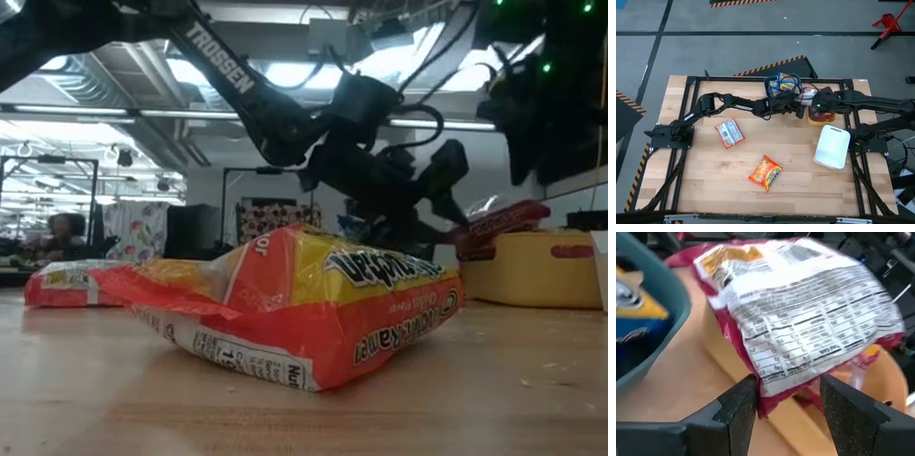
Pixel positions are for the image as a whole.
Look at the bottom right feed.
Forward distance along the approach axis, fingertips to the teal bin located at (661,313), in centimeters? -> Around 0.7 cm to go.
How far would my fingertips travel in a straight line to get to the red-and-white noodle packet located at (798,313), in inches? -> It's 1.6 in.
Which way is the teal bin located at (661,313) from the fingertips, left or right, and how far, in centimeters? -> That's 6.6 cm to the left.
